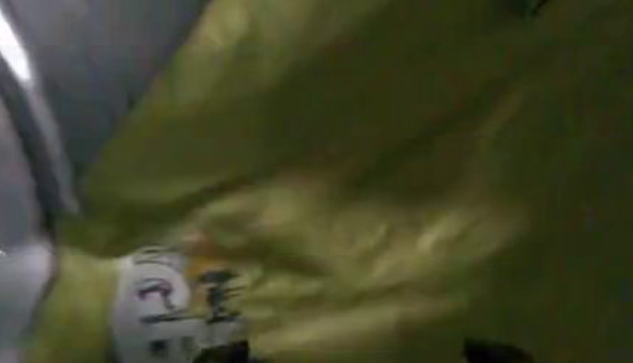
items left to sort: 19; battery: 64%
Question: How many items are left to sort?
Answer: 19 items

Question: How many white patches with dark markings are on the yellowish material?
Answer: There is one white patch with dark markings.

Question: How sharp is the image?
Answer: Blurry and low quality

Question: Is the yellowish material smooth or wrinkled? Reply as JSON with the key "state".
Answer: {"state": "wrinkled"}

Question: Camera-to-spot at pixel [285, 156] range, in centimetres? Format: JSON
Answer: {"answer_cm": 26.6}

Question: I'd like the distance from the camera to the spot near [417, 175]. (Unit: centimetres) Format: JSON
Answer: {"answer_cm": 27.5}

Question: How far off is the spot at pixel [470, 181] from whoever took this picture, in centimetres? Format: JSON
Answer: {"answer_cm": 27.3}

